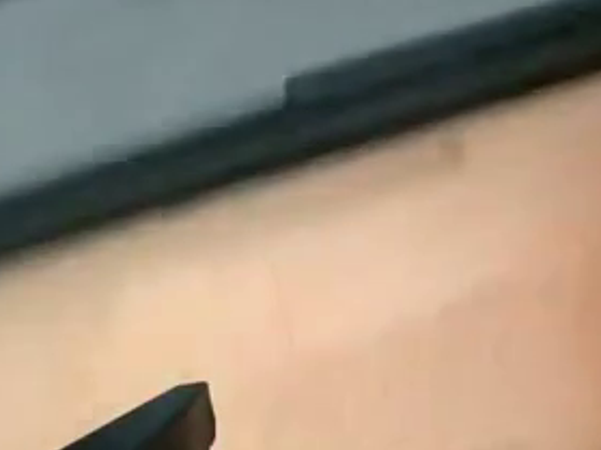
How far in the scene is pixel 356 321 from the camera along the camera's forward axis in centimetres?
23.5

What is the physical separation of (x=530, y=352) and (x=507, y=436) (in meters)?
0.03

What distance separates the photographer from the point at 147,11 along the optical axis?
1482 mm

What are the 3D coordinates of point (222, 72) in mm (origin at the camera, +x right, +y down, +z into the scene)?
(-141, -287, 1375)

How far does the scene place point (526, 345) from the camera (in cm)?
21.9

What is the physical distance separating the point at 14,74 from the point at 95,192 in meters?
1.36

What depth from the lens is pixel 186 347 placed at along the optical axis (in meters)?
0.24

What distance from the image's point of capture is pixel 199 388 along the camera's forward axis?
103mm

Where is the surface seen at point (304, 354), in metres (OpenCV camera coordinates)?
(0.002, 0.044, 0.234)

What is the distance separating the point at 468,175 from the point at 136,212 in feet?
0.40

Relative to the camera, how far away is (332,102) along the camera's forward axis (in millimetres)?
242

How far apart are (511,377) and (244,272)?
0.10m

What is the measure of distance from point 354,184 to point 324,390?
75 mm

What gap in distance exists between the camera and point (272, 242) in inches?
9.95

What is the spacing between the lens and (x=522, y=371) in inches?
8.48

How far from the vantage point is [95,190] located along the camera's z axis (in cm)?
26.2

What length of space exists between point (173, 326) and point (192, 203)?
47mm

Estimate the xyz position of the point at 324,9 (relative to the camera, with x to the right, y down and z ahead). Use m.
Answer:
(0.051, -0.412, 1.381)
